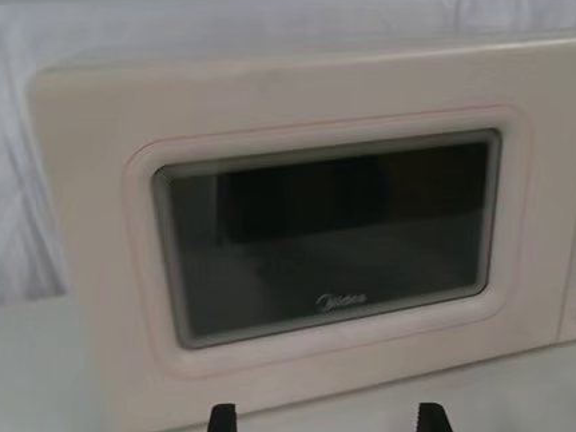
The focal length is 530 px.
Operator: which of the spot at <473, 83> and the spot at <401, 413> does the camera see from farther away
Robot: The spot at <401, 413> is farther.
Operator: What's the spatial distance between the spot at <568, 296> and the microwave door at <320, 242>?
Robot: Looks like 0.214 m.
Operator: Does the spot at <103, 95> or the microwave door at <320, 242> sit farther from the camera?
Robot: My answer is the microwave door at <320, 242>.
Operator: between the spot at <281, 27> and the spot at <539, 56> which is further from camera
Robot: The more distant is the spot at <281, 27>.
